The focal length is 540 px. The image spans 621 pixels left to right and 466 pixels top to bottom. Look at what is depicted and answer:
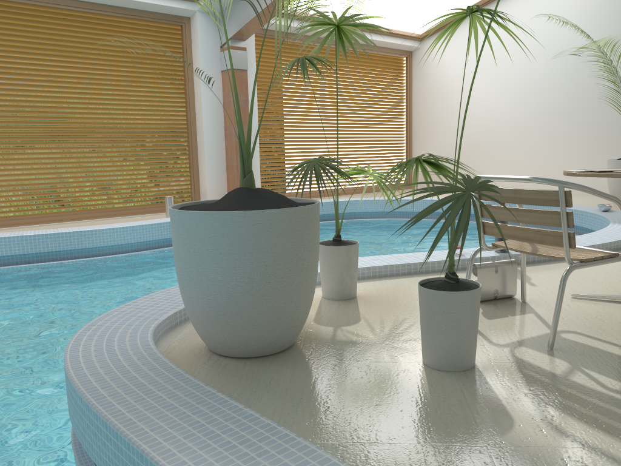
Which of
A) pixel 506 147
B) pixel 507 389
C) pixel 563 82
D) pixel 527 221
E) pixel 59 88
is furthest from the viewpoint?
pixel 506 147

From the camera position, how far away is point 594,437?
1599mm

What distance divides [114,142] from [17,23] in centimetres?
194

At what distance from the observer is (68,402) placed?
6.66 ft

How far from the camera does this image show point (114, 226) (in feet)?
20.6

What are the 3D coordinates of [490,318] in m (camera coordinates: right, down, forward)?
(0.92, 0.44, 2.75)

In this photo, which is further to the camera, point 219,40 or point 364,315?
point 219,40

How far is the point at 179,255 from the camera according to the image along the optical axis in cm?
222

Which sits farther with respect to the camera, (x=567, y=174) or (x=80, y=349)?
(x=567, y=174)

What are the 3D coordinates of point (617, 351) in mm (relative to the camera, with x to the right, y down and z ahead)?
(1291, 497, 2265)

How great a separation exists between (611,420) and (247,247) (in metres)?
1.37

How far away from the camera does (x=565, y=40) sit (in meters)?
9.26

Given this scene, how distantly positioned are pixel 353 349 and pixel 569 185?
45.1 inches

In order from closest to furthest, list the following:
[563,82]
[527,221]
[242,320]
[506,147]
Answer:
[242,320] < [527,221] < [563,82] < [506,147]

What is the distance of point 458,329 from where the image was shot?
2.06 meters

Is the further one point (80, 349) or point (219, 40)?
point (219, 40)

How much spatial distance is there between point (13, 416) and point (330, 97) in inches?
362

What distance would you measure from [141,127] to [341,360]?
697cm

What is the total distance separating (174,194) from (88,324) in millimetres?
6390

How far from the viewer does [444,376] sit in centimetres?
206

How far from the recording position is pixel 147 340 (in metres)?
2.31

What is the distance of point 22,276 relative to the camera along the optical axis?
5.24 metres

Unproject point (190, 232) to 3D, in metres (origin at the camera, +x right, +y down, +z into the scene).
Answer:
(-0.48, 0.00, 2.14)
